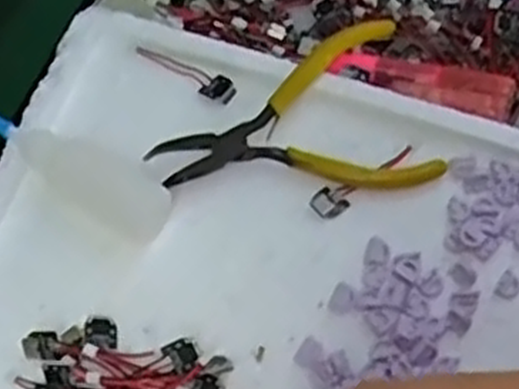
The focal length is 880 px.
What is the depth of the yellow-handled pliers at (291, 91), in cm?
35.4
